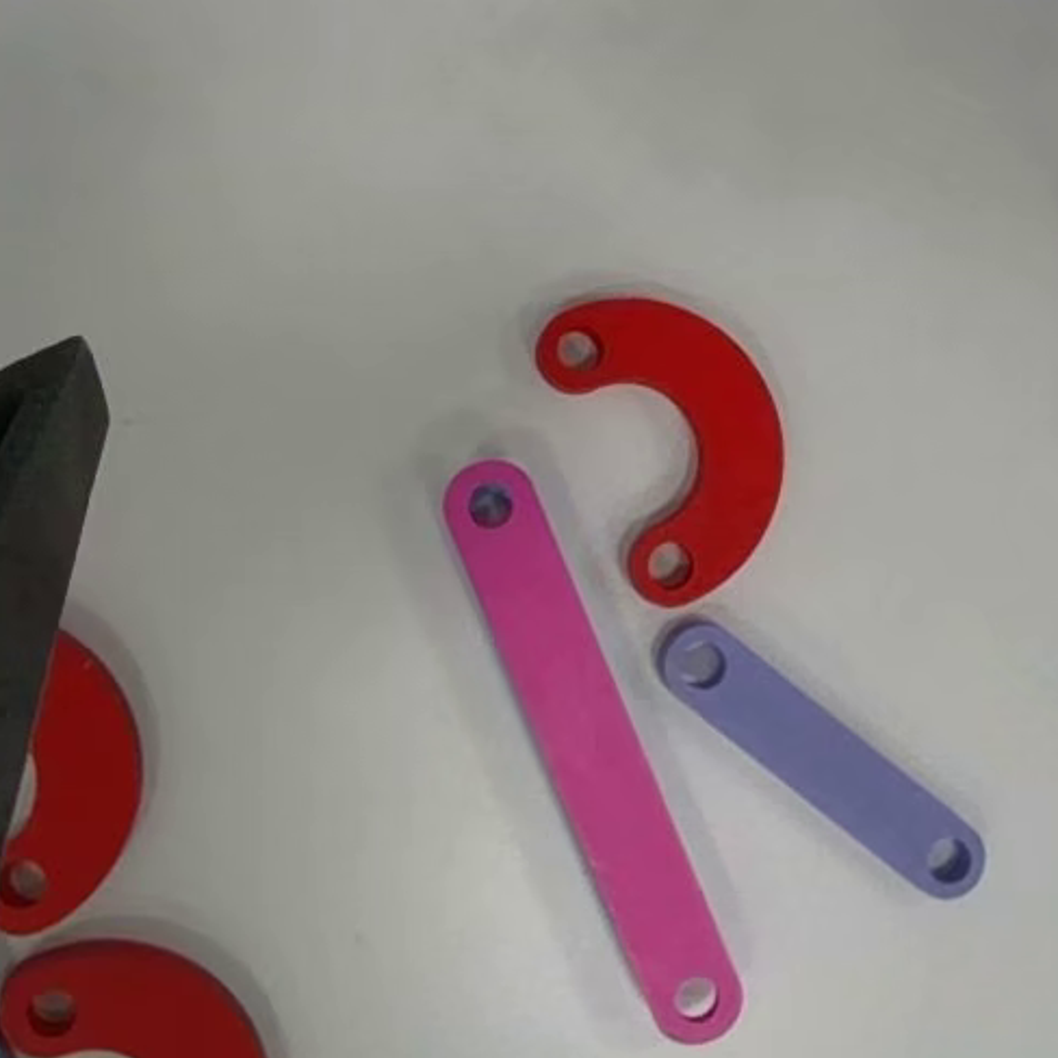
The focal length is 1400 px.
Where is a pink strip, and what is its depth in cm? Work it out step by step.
Pixel: (634, 850)
Edge pixels: (472, 464), (711, 1039)
Size in pixels = √((711 − 472)² + (1039 − 464)²) = 623 px
Real size ≈ 13.2 cm
Depth = focal length × real size ÷ size in pixels = 1400 × 13.2 ÷ 623 = 29.7 cm
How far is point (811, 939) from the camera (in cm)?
31.0
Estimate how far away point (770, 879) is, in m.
0.310
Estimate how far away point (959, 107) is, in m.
0.324
